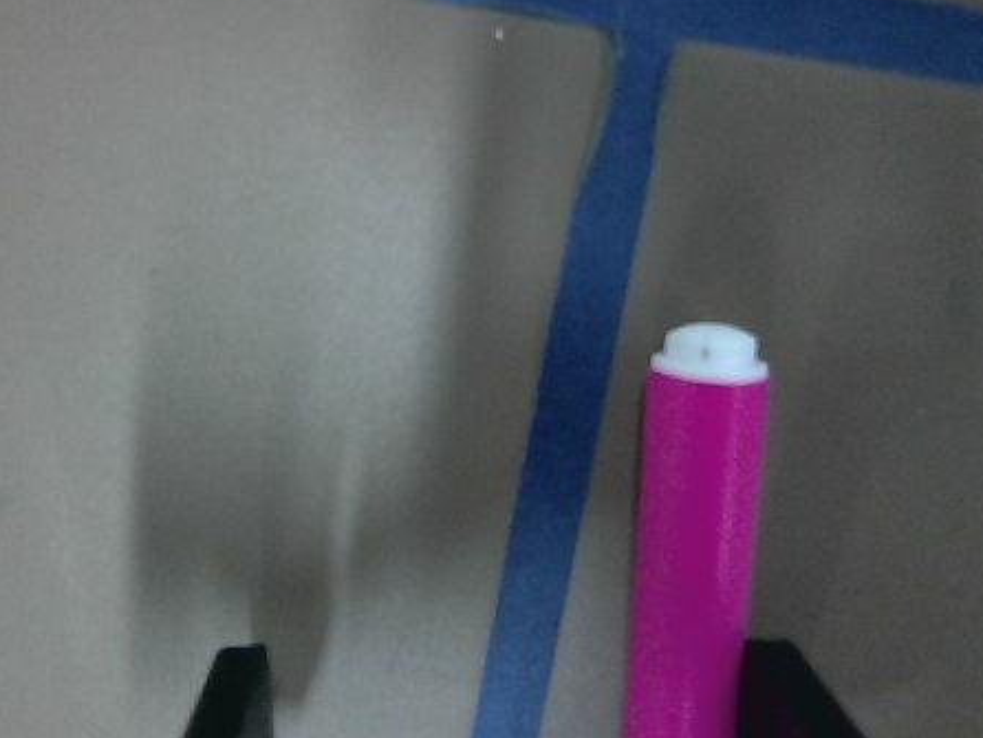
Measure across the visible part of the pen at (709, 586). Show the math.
True span ≈ 1.6 cm
Edges: (634, 581), (750, 590)
Span in pixels = √((750 - 634)² + (590 - 581)²) = 116 px
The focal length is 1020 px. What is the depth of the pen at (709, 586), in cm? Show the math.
Distance from the camera = focal length × true span / span in pixels = 1020 × 1.6 / 116 = 14.1 cm
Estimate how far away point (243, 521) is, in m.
0.16
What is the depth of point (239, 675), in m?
0.14
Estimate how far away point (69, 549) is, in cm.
15.9
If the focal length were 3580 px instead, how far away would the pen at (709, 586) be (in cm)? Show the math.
Distance from the camera = focal length × true span / span in pixels = 3580 × 1.6 / 116 = 49.4 cm
